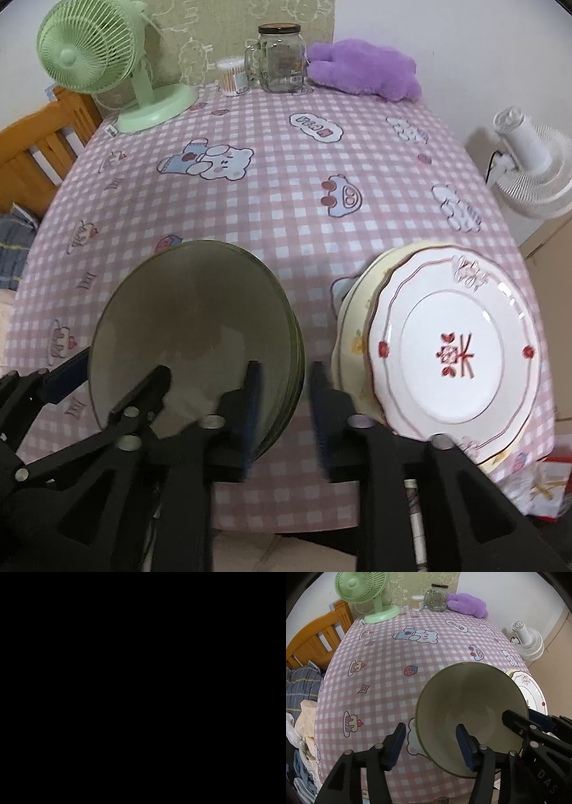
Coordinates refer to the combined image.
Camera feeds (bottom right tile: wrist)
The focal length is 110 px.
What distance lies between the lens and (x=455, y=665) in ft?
0.397

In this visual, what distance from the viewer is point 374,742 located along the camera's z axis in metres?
0.167

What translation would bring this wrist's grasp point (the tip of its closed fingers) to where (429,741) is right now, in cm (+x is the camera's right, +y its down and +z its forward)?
(0.0, 0.7, -3.4)

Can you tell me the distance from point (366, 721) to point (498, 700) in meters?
0.222

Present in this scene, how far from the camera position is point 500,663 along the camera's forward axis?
27.9 cm

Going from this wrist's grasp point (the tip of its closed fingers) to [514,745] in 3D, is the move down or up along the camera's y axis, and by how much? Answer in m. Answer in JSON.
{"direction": "down", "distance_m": 0.021}

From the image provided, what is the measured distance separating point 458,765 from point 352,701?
226 millimetres

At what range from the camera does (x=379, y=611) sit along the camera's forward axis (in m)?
0.326

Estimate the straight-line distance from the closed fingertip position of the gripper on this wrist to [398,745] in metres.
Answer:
0.054

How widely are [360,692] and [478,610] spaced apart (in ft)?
1.954

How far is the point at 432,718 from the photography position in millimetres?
116

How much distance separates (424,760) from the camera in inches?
6.46

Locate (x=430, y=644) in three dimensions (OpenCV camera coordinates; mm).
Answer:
(0, -145, 277)

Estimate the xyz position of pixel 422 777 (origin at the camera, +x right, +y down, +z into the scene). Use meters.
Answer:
(-0.014, 0.137, 0.150)

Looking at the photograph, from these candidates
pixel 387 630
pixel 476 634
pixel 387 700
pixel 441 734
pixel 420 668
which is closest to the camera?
pixel 441 734

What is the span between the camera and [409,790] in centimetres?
13.6

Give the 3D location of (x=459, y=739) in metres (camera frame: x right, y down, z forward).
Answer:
(0.027, 0.038, 0.090)

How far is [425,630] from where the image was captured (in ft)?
1.000

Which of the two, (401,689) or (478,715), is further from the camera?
(401,689)

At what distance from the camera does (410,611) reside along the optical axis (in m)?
0.375

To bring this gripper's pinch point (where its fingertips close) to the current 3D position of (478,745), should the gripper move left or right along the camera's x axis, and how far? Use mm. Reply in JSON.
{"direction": "right", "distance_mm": 38}

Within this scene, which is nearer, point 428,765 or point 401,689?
point 428,765

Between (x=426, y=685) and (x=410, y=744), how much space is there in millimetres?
114

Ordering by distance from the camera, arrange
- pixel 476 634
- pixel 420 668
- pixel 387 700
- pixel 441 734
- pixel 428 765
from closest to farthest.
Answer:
pixel 441 734 → pixel 428 765 → pixel 387 700 → pixel 420 668 → pixel 476 634

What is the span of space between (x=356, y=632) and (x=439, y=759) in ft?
1.530

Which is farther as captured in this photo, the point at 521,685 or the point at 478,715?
the point at 521,685

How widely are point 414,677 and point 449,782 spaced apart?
0.712 ft
